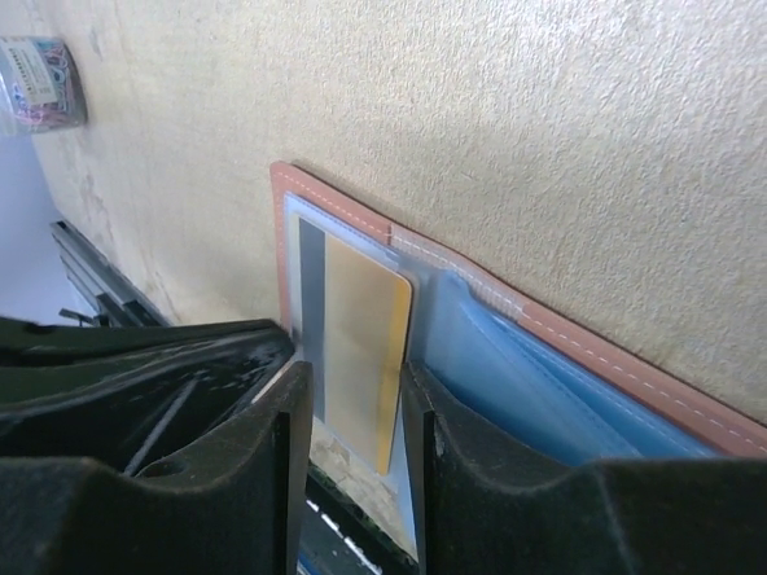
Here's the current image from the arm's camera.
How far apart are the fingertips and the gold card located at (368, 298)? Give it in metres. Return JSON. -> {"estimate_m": 0.023}
